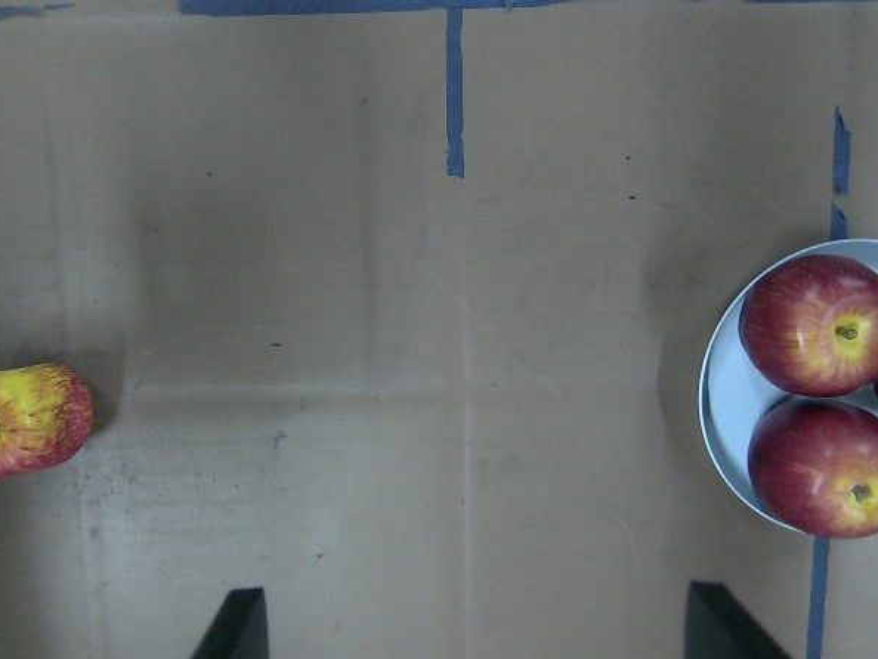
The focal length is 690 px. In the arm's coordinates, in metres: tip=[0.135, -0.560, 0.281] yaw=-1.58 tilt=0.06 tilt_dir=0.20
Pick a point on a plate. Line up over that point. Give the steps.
Plate: pixel (738, 392)
Spot straight below the gripper: (447, 421)
Error right in the image ~ 0.181 m
Error up in the image ~ 0.016 m
Image right, in the arm's axes = (cos(yaw), sin(yaw)) = (cos(-1.58), sin(-1.58)) = (-0.009, -1.000)
Image up, in the arm's axes = (-sin(yaw), cos(yaw)) = (1.000, -0.009)
Move = error right * image right + error up * image up = 0.181 * (-0.009, -1.000) + 0.016 * (1.000, -0.009) = (0.014, -0.181) m
New position = tip + move = (0.135, -0.560) + (0.014, -0.181) = (0.149, -0.741) m
Distance to move = sqrt(0.014**2 + (-0.181)**2) = 0.182 m
Lined up before moving (within 0.02 m)? 0.182 >= 0.02, so no
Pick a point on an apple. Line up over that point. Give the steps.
Apple: pixel (22, 420)
Spot straight below the gripper: (447, 421)
Error right in the image ~ -0.234 m
Error up in the image ~ 0.015 m
Image right, in the arm's axes = (cos(yaw), sin(yaw)) = (cos(-1.58), sin(-1.58)) = (-0.009, -1.000)
Image up, in the arm's axes = (-sin(yaw), cos(yaw)) = (1.000, -0.009)
Move = error right * image right + error up * image up = -0.234 * (-0.009, -1.000) + 0.015 * (1.000, -0.009) = (0.017, 0.234) m
New position = tip + move = (0.135, -0.560) + (0.017, 0.234) = (0.152, -0.326) m
Distance to move = sqrt(0.017**2 + 0.234**2) = 0.235 m
Lined up before moving (within 0.02 m)? 0.235 >= 0.02, so no
